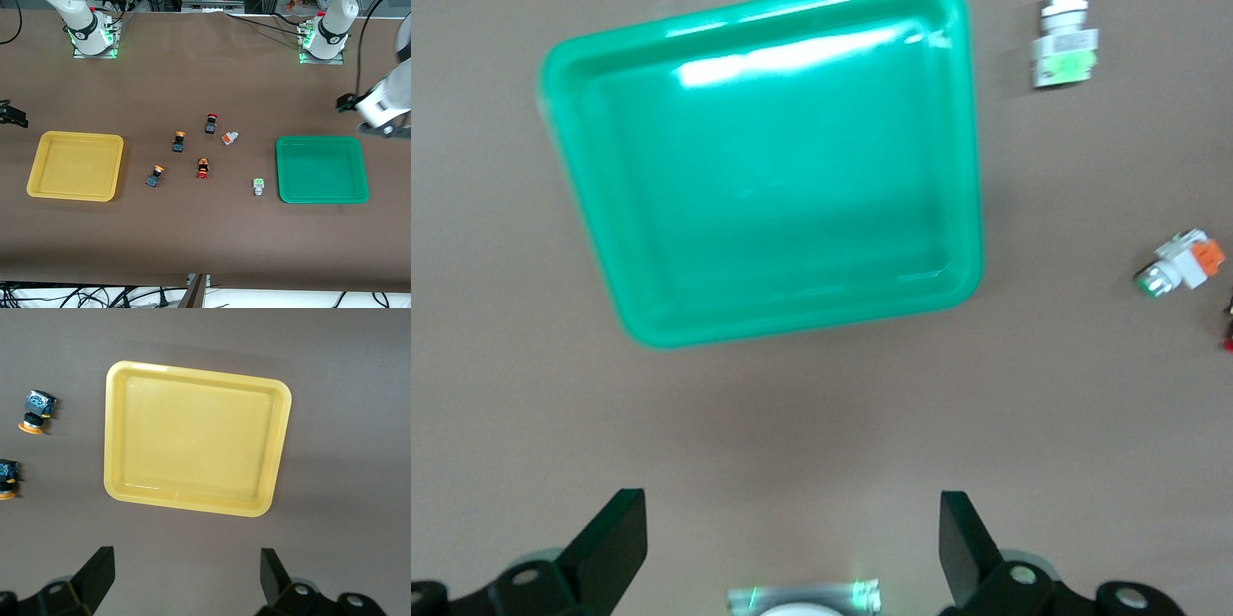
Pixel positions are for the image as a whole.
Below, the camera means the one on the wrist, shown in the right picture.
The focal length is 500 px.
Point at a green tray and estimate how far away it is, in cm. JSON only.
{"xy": [795, 321], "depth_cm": 46.1}
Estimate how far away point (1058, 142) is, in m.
0.42
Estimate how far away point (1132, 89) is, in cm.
40.5
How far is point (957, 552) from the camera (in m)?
0.13
